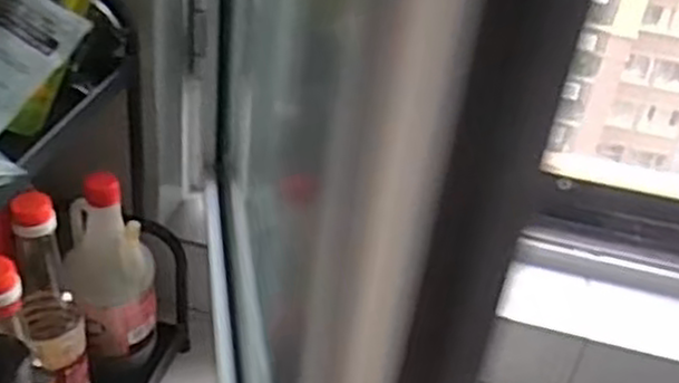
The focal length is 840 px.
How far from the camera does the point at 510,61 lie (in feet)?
0.73

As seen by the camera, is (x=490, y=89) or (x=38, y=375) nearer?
(x=490, y=89)

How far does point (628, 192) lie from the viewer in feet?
3.15

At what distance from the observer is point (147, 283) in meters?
0.77

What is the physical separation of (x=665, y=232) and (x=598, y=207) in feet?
0.24

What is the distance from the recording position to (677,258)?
0.93m

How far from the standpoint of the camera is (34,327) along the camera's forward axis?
72.7 centimetres

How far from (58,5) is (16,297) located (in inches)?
8.74

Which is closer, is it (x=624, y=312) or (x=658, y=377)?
(x=658, y=377)

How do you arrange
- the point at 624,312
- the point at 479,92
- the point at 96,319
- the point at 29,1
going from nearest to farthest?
the point at 479,92, the point at 29,1, the point at 96,319, the point at 624,312

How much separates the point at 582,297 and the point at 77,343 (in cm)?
55.8

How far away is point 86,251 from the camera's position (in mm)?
783

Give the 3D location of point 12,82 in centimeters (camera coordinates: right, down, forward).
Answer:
(-23.6, -7.9, 59.3)

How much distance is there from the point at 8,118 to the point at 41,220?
0.384 ft

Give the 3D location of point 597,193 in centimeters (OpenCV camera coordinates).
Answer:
(28.5, 0.3, 95.6)

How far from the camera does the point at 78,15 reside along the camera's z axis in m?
0.62

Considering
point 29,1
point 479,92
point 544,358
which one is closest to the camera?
point 479,92

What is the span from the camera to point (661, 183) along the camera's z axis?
945 mm

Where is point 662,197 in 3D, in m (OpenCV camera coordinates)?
(0.352, 0.007, 0.947)

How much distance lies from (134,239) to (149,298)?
0.195ft

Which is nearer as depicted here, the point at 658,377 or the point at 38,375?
the point at 38,375

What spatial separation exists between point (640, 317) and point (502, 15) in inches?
32.33

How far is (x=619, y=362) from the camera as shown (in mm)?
855
